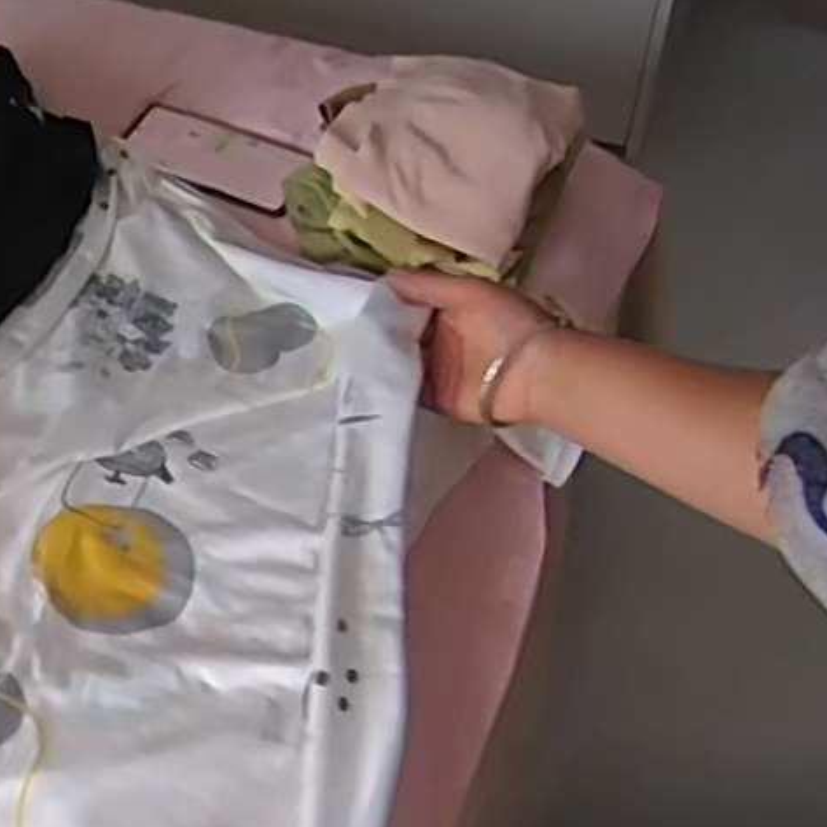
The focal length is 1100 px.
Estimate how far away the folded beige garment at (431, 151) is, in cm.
83.2
